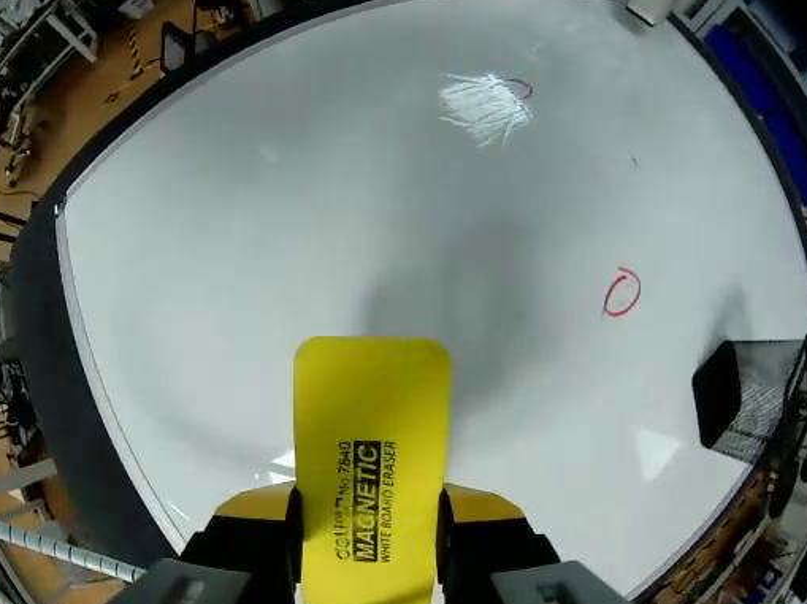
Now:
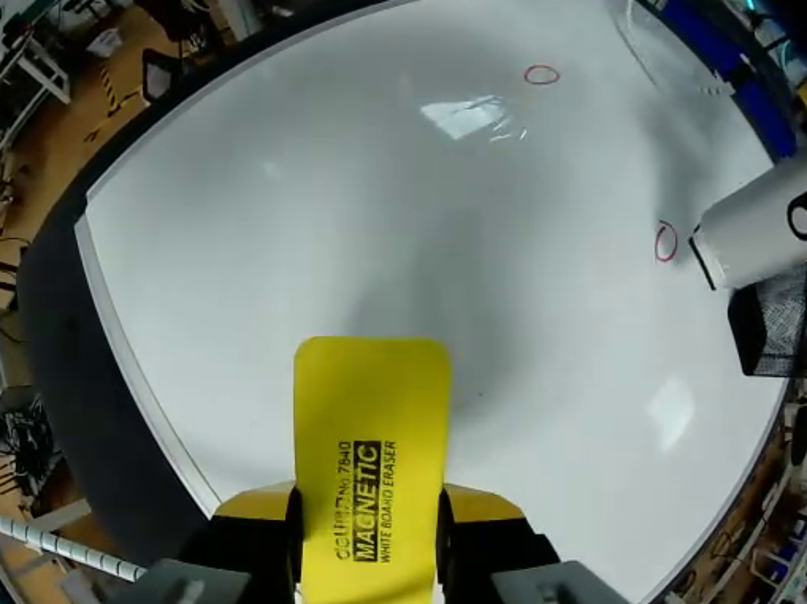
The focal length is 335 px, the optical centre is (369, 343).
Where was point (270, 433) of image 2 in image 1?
[181, 431]
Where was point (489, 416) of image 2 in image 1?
hidden
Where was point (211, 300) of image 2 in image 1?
[146, 310]
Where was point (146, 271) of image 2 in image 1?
[103, 276]
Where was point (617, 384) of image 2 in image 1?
[519, 444]
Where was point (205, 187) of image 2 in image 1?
[152, 204]
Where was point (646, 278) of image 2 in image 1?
[583, 333]
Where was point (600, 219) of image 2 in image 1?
[536, 262]
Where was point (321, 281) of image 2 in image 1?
[227, 306]
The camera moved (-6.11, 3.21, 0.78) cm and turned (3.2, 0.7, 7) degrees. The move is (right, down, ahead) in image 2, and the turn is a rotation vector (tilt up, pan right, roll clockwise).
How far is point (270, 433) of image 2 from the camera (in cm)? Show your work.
Match in image 1: (181, 431)
Lens distortion: too large to triangulate
Depth ≈ 17.3 cm
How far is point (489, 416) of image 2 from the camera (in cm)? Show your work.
Match in image 1: hidden, so can't triangulate
Depth ≈ 16.8 cm
